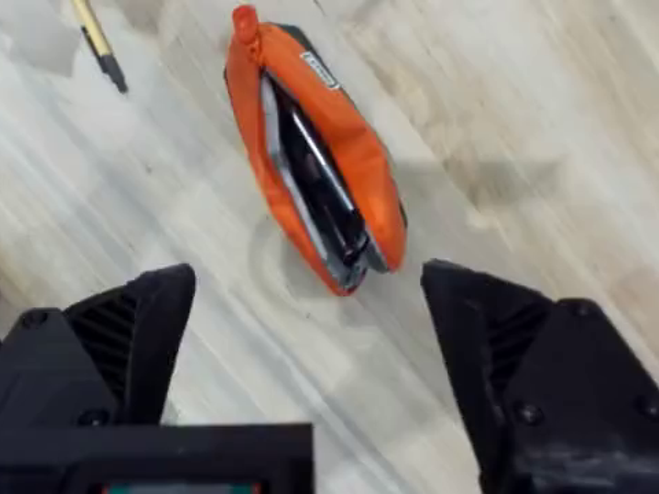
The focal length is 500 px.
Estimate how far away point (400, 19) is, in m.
0.423
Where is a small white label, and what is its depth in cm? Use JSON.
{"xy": [328, 80], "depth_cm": 39.2}
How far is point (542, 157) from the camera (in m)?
0.434
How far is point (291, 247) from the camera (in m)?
0.468
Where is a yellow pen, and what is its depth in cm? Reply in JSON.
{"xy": [94, 33], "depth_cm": 44.1}
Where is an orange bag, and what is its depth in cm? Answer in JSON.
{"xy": [316, 150], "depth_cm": 40.0}
